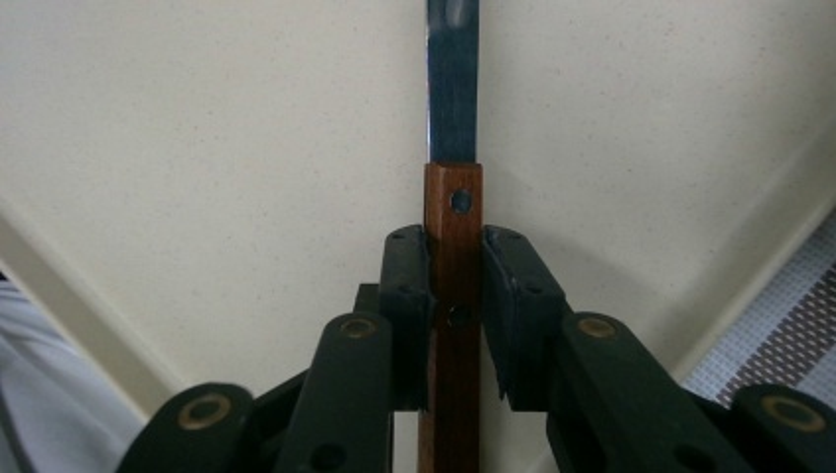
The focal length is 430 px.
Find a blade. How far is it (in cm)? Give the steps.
Pixel: (462, 48)
Edges: (428, 80), (476, 80)
Apparent size = 476 - 428 = 48 px
Actual size ≈ 1.0 cm
Distance = focal length · actual size / apparent size = 430 · 1.0 / 48 = 9.0 cm
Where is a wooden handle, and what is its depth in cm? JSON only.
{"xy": [448, 434], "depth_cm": 9.4}
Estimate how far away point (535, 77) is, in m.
0.12
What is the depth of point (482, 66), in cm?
12.1
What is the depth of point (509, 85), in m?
0.12
